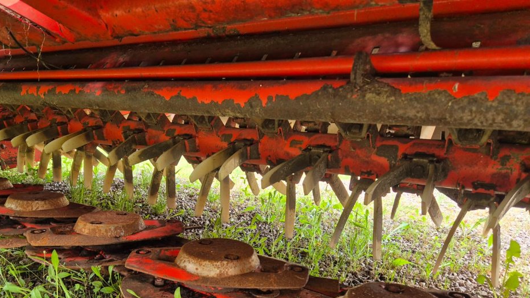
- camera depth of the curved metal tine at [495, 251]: 125.2 centimetres
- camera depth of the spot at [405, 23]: 104.8 centimetres
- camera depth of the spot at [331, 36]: 111.3 centimetres
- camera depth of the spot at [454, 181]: 117.9 centimetres
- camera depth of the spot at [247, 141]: 143.3 centimetres
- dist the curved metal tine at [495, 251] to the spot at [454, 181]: 18.3 centimetres
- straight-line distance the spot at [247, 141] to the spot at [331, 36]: 37.7 centimetres
